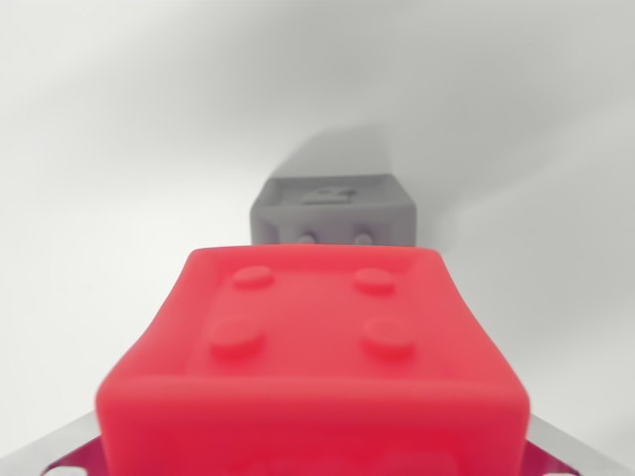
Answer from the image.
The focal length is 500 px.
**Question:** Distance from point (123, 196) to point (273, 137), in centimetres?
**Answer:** 7.1 centimetres

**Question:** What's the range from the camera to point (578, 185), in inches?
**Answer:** 8.5 inches

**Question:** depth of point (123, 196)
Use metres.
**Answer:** 0.219 metres

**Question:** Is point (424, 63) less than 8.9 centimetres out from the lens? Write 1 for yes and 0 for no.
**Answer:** 0

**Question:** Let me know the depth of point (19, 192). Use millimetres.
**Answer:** 219 millimetres

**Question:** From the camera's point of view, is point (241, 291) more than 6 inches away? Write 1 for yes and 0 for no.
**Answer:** 0

